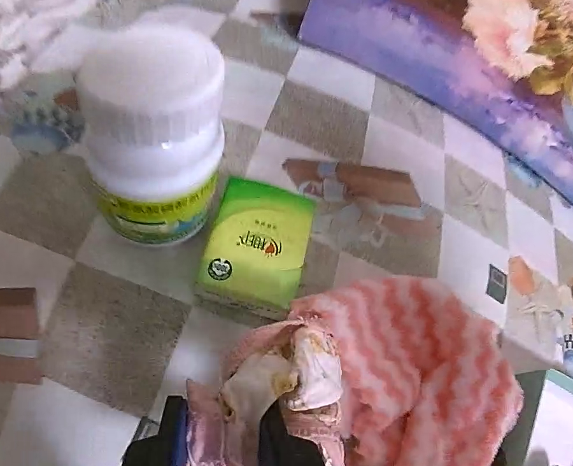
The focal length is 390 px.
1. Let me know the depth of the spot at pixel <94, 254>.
About 18.7cm.
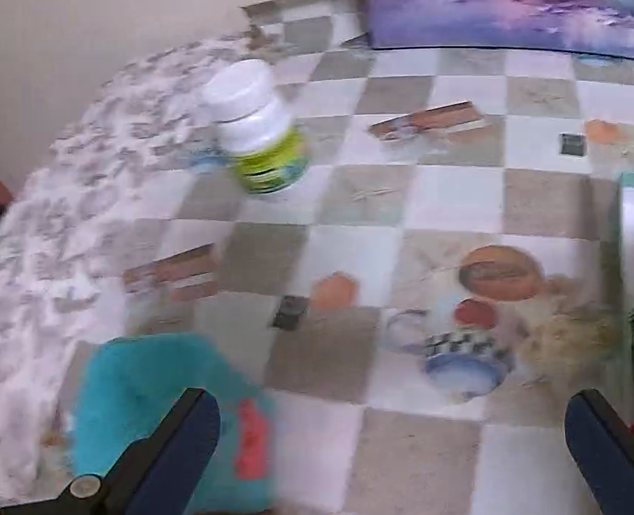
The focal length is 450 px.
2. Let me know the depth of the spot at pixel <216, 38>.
About 60.4cm.
